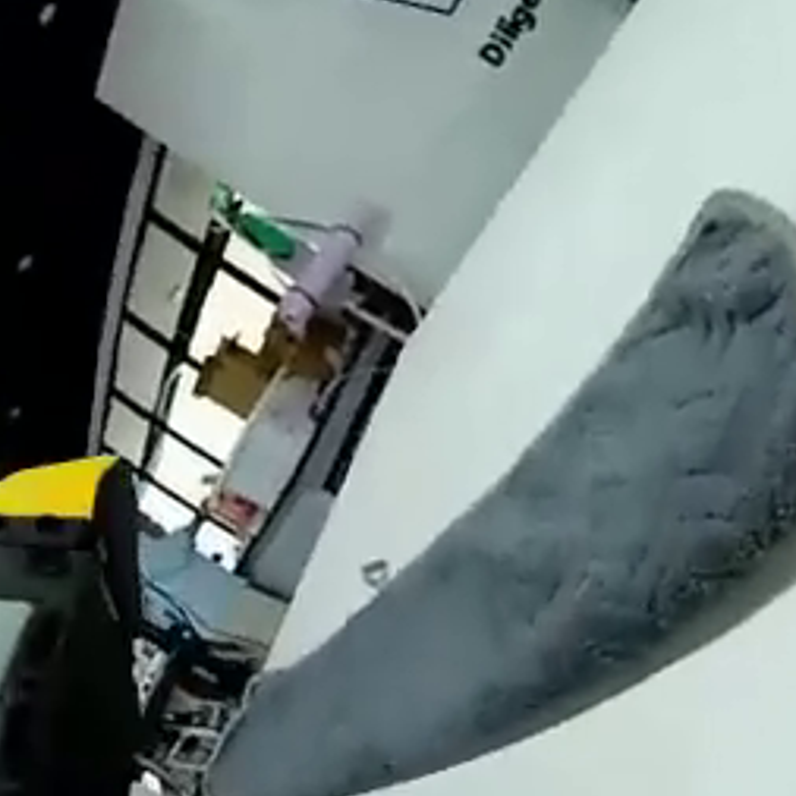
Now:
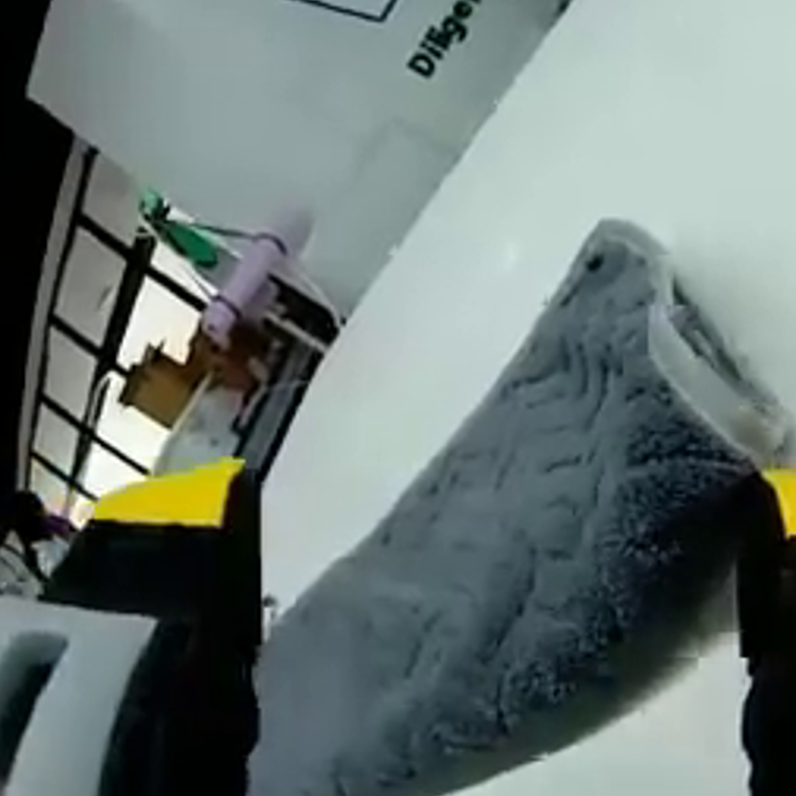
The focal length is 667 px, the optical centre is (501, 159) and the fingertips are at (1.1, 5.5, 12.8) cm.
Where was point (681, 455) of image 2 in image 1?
out of view
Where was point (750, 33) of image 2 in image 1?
out of view
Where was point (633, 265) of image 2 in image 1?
[749, 228]
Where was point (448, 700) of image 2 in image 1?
[600, 614]
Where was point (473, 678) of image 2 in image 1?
[625, 592]
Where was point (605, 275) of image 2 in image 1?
[721, 238]
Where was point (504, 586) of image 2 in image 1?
[650, 510]
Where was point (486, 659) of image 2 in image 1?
[633, 575]
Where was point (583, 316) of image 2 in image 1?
[702, 275]
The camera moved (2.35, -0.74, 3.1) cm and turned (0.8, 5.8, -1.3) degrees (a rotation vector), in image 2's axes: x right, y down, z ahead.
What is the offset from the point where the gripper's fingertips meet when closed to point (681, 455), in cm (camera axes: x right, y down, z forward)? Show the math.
Match in image 1: out of view, so can't triangulate
Depth ≈ 12.0 cm
Right of the camera ≈ 3.6 cm
Down from the camera ≈ 5.9 cm
From the fingertips = (right, down, depth) - fingertips = (3.6, 5.9, 12.0) - (1.1, 5.5, 12.8) = (2.5, 0.4, -0.8) cm
Would the fingertips close on that exact spot? maybe
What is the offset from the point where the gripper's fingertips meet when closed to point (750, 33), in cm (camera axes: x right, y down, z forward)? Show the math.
Match in image 1: out of view, so can't triangulate
Depth ≈ 29.5 cm
Right of the camera ≈ 11.7 cm
Down from the camera ≈ -6.0 cm
From the fingertips = (right, down, depth) - fingertips = (11.7, -6.0, 29.5) - (1.1, 5.5, 12.8) = (10.6, -11.5, 16.7) cm
Would the fingertips close on that exact spot? no
